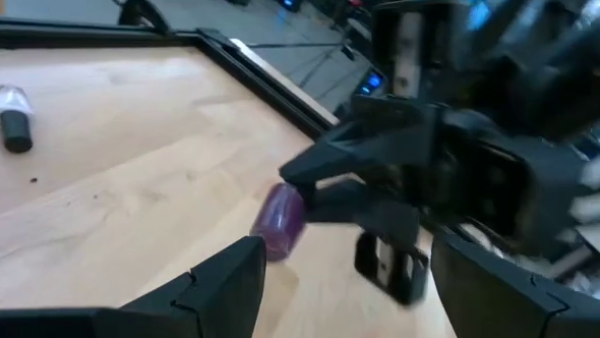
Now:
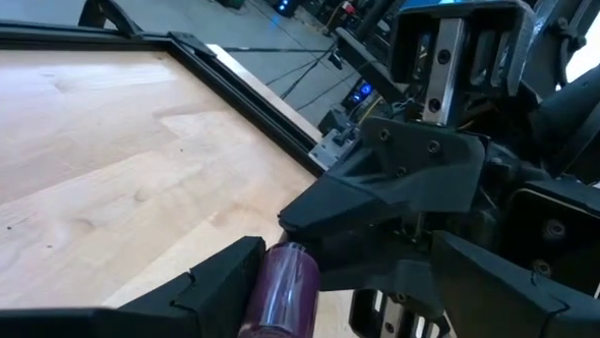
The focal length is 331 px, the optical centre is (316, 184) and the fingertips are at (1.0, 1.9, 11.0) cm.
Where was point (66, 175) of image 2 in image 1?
[130, 155]
